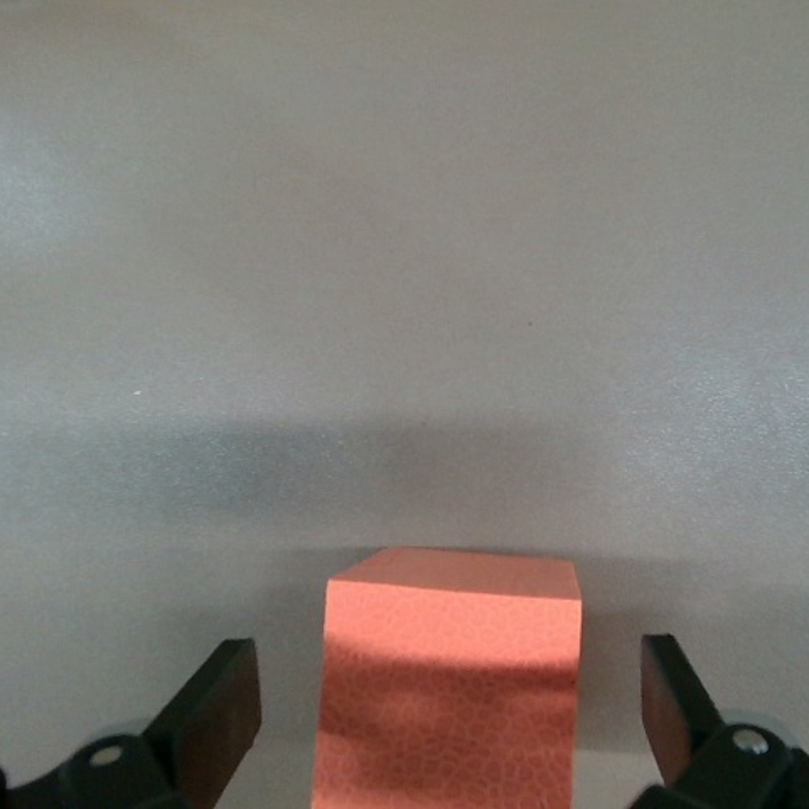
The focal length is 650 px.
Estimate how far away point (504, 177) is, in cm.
21.9
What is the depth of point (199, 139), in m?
0.228
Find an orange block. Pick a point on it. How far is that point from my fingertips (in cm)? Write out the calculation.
Where the fingertips would meet: pixel (451, 644), depth ~ 16.4 cm
Orange block: pixel (450, 661), depth ~ 14.7 cm
Ahead = object depth - fingertip depth = 14.7 - 16.4 = -1.7 cm
Right of the fingertips ~ 0.1 cm
Down from the fingertips ~ -0.2 cm
Distance = sqrt(ahead**2 + right**2 + down**2) = sqrt((-1.7)**2 + 0.1**2 + (-0.2)**2) = 1.7 cm
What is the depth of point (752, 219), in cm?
21.2
